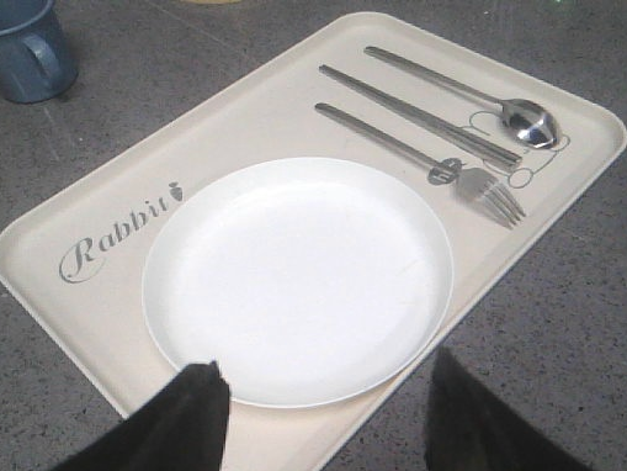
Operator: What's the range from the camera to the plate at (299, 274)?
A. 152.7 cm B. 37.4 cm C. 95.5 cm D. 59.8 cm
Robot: B
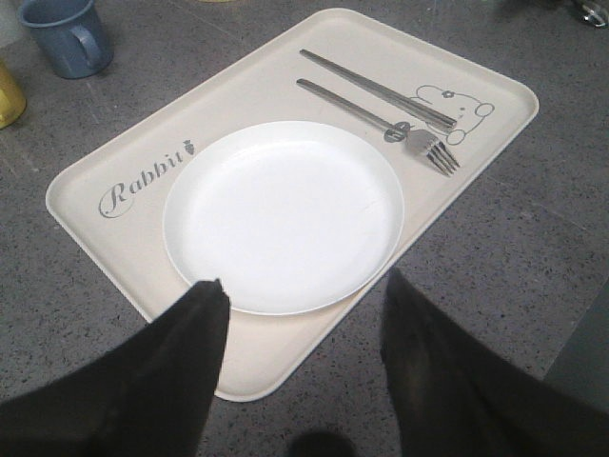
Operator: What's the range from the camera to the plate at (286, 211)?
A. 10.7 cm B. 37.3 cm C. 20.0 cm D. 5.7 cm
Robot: B
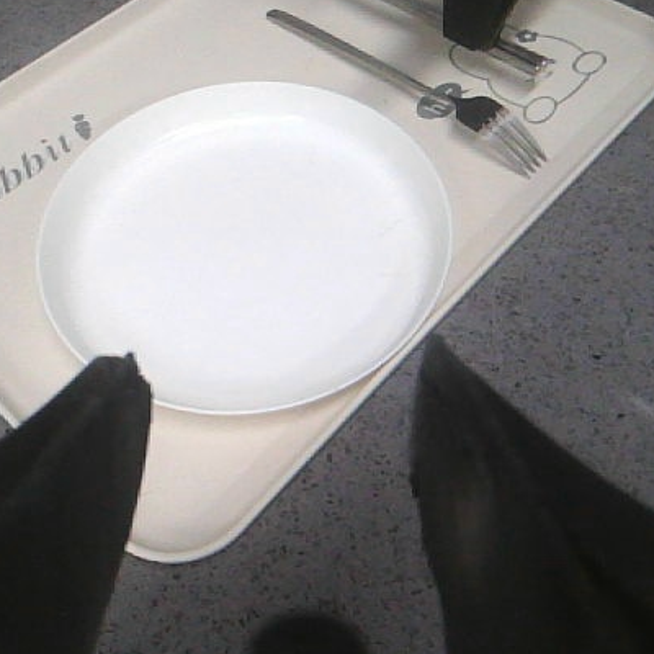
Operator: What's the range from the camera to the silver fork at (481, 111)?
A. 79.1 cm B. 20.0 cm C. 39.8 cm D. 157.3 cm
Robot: C
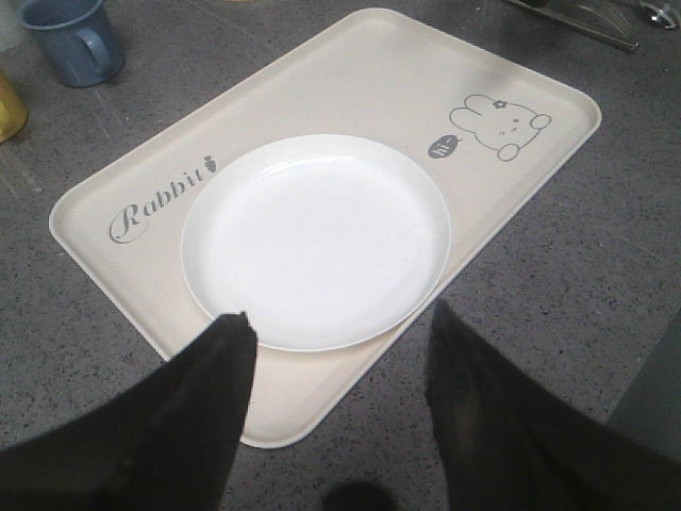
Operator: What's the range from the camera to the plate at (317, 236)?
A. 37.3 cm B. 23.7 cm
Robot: A
